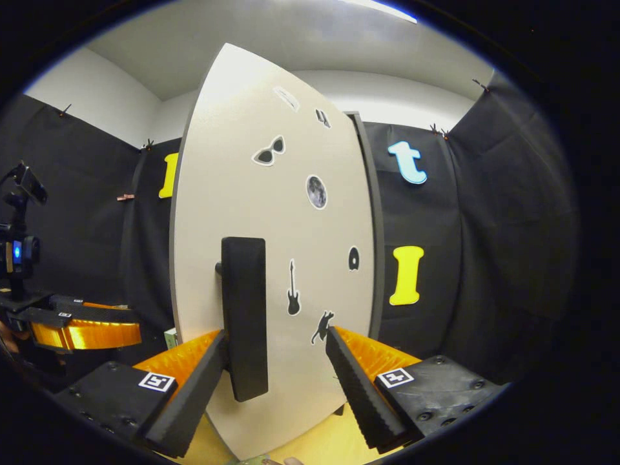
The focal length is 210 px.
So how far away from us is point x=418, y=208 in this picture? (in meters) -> 0.850 m.
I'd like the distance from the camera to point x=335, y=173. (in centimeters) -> 28.2 cm.
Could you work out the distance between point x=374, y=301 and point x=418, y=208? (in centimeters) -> 67.7 cm.
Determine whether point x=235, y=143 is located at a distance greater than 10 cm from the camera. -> Yes.
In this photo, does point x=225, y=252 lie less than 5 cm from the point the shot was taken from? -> No.
